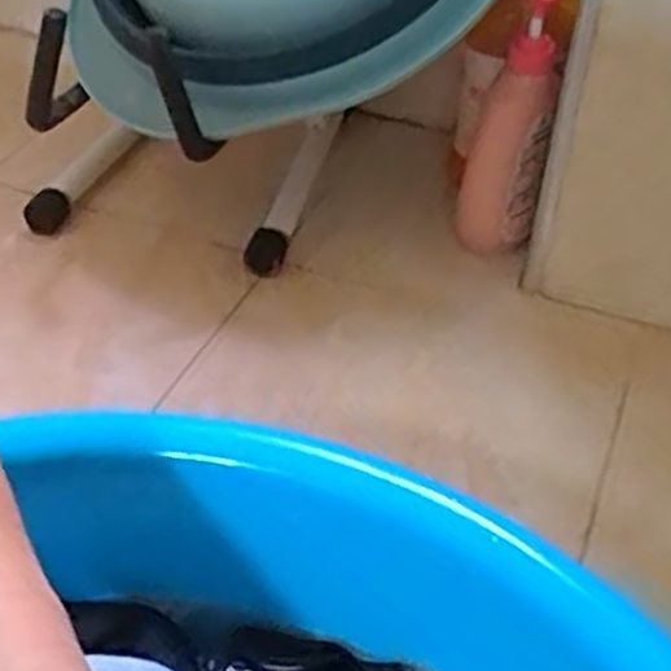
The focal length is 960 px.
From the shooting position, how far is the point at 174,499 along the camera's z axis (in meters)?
0.42

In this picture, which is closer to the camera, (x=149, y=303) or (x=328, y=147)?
(x=149, y=303)

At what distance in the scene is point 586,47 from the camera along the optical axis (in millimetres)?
643

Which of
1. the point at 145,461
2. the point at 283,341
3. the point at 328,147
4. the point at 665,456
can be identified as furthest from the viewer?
the point at 328,147

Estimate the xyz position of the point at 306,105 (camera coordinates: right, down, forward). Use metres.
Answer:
(-0.021, -0.164, 0.682)

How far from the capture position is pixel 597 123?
2.256 feet

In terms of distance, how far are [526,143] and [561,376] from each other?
0.19m

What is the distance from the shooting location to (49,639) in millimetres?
280

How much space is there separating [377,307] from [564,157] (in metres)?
0.18

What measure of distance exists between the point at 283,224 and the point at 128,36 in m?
0.20

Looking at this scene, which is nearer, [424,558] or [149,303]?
[424,558]

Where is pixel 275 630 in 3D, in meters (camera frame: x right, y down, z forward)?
(-0.027, 0.133, 0.439)

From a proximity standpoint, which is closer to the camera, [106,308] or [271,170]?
[106,308]

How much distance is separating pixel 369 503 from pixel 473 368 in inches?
14.07

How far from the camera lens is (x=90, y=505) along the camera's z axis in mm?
438

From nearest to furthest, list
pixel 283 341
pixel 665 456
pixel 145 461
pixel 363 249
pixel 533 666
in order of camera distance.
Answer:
pixel 533 666
pixel 145 461
pixel 665 456
pixel 283 341
pixel 363 249

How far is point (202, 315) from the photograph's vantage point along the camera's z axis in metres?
0.76

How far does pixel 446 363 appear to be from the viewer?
2.430ft

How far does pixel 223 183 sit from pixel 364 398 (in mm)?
283

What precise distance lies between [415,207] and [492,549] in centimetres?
53.8

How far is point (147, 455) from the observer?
1.377ft

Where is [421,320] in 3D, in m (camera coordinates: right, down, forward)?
(0.069, -0.012, 0.766)

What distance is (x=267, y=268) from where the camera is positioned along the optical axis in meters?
0.79
